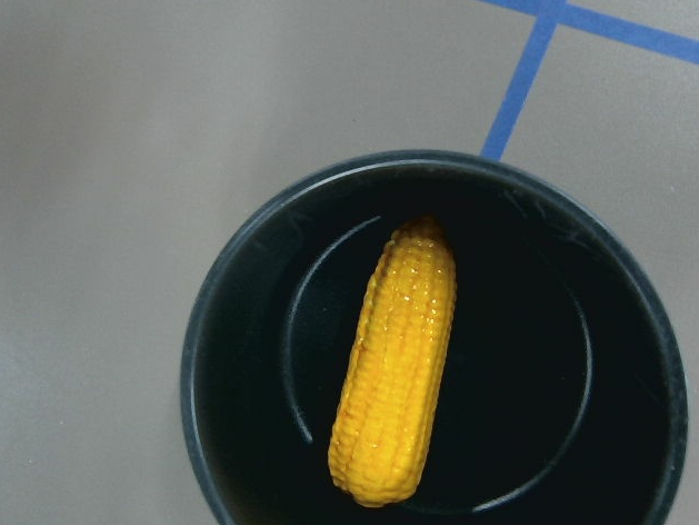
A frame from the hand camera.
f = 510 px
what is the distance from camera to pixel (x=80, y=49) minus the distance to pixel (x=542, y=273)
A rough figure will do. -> 6 centimeters.
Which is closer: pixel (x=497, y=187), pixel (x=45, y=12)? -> Pixel (x=497, y=187).
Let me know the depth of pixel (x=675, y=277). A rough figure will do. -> 23 centimeters.
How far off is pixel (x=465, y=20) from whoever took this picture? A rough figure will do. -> 25 centimeters.
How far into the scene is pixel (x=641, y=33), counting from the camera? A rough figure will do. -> 24 centimeters.
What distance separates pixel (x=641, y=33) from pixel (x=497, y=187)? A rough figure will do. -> 13 centimeters.
